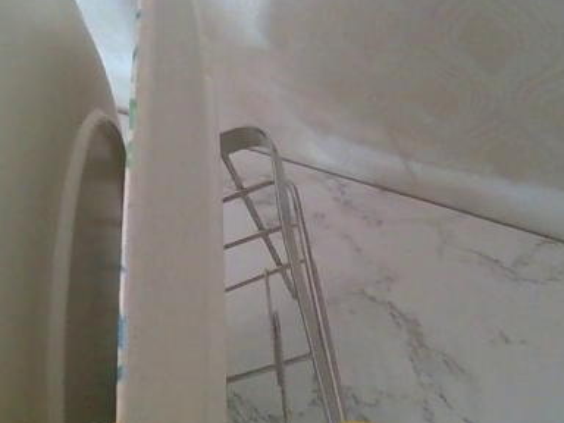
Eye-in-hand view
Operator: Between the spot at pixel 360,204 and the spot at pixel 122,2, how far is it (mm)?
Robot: Around 228 millimeters, point to point.
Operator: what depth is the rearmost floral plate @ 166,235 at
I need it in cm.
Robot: I'd estimate 7.6 centimeters.
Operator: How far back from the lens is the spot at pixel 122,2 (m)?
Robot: Looks like 0.420 meters.
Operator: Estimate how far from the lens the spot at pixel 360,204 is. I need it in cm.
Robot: The depth is 37.9 centimeters.
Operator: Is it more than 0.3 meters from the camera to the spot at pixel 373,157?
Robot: Yes
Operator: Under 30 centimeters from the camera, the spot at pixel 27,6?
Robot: Yes
